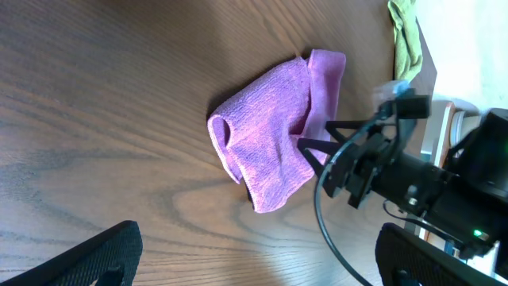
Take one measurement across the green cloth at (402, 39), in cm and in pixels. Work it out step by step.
Actual size ≈ 6.0 cm
Edge pixels: (394, 41), (419, 38)
Size in pixels = √((419 − 394)² + (41 − 38)²) = 25 px
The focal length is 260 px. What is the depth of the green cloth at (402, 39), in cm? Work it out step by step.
Distance = focal length × actual size / size in pixels = 260 × 6.0 / 25 = 62.4 cm
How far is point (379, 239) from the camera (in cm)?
9.4
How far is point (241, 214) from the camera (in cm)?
33.0
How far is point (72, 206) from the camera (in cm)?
19.9
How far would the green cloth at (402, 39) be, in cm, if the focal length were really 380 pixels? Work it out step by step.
Distance = focal length × actual size / size in pixels = 380 × 6.0 / 25 = 91.2 cm
